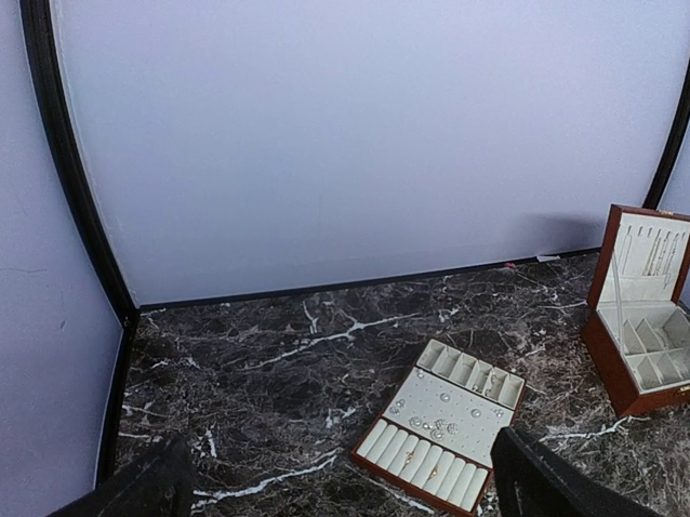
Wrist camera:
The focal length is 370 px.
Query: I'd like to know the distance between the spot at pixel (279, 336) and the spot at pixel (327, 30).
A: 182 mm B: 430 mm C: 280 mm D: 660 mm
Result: B: 430 mm
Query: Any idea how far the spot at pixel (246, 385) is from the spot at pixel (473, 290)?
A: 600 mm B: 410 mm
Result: B: 410 mm
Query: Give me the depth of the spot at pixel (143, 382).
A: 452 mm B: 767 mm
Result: A: 452 mm
